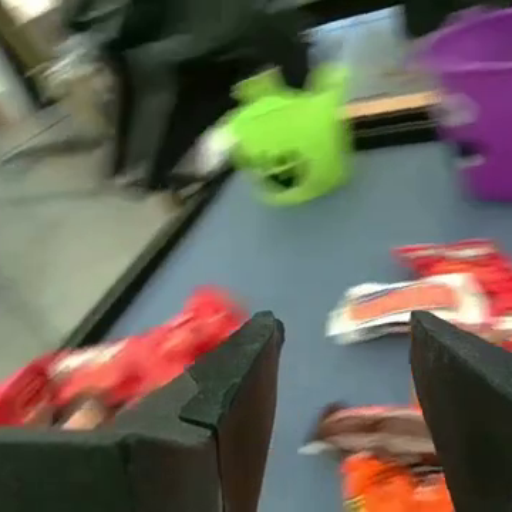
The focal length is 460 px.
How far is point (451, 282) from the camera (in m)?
0.313
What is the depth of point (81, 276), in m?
2.350
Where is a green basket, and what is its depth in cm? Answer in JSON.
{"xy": [286, 125], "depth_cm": 45.1}
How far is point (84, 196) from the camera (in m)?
3.288
